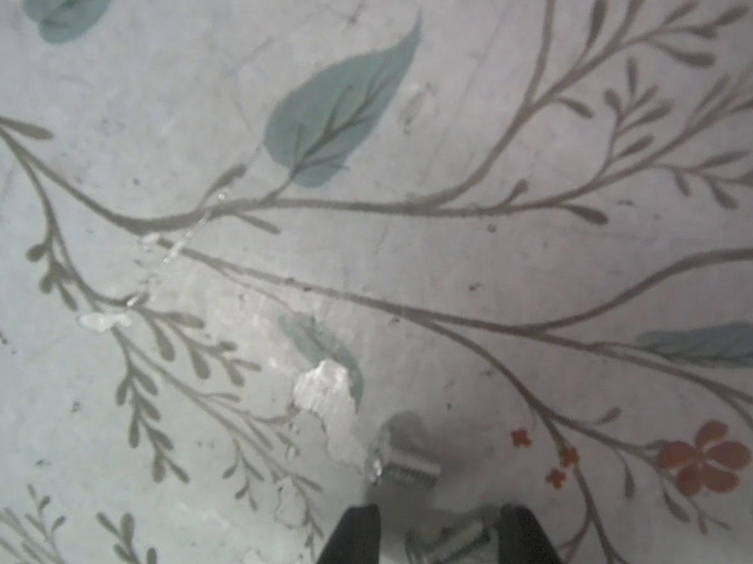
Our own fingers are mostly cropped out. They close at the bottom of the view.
vertical offset of the screw near (396,464) from the tool axis in the tool frame? In centimetres, please. Reply in plain English.
Jog 1.3 cm up.

Estimate how much forward motion is left before the fingertips draw even with the screw near (396,464). In centimetres, please. Reply in plain English.
About 0.5 cm, forward only.

